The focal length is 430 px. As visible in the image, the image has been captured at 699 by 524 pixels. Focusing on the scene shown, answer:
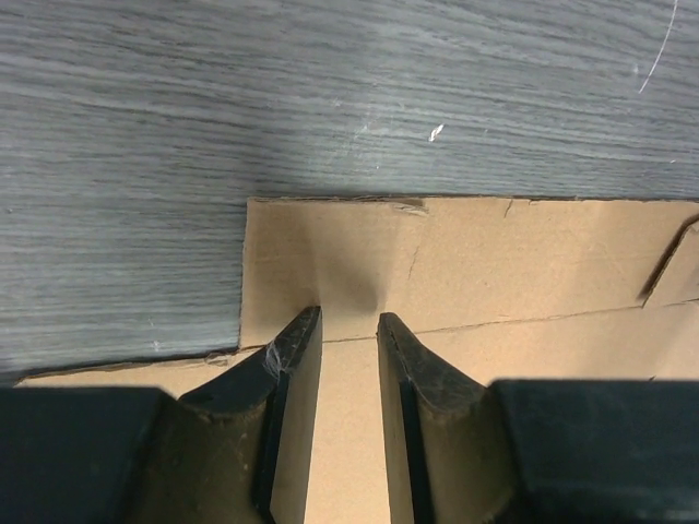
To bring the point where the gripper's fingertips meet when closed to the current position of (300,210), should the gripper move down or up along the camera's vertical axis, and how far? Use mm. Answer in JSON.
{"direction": "up", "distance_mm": 33}

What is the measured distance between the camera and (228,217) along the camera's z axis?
125mm

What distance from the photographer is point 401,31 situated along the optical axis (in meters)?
0.112

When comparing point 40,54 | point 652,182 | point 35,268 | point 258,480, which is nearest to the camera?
point 258,480

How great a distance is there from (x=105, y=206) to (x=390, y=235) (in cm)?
8.5

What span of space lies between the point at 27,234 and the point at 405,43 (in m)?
0.111

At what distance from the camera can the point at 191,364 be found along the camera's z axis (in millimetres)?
148

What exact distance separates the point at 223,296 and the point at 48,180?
0.186 ft

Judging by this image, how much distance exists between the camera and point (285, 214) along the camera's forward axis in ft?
0.425

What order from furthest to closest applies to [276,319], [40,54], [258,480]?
[276,319] → [40,54] → [258,480]

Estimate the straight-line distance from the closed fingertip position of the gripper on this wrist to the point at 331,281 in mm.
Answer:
12

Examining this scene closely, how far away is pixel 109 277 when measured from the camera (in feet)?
0.402

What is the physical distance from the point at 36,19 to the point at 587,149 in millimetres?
165

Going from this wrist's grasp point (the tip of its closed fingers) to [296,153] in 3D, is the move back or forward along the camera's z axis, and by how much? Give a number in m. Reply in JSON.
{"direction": "back", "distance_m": 0.029}

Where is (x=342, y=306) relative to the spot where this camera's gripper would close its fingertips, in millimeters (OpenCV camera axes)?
(-1, -2, 6)

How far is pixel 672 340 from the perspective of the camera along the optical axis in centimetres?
25.2

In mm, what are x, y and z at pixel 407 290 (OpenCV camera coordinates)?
(22, 10, 162)

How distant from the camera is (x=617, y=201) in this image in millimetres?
174

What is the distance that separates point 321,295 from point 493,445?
115 millimetres

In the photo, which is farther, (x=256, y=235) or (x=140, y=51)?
(x=256, y=235)

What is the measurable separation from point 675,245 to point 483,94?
0.470 feet

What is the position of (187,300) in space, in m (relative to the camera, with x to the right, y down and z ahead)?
(-0.051, 0.012, 0.135)

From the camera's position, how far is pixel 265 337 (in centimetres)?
15.3

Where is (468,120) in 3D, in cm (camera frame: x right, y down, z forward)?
(3.7, -4.5, 13.3)

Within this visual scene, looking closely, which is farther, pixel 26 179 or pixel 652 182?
pixel 652 182

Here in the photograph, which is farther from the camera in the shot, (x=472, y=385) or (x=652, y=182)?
(x=652, y=182)

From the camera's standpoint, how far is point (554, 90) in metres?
0.136
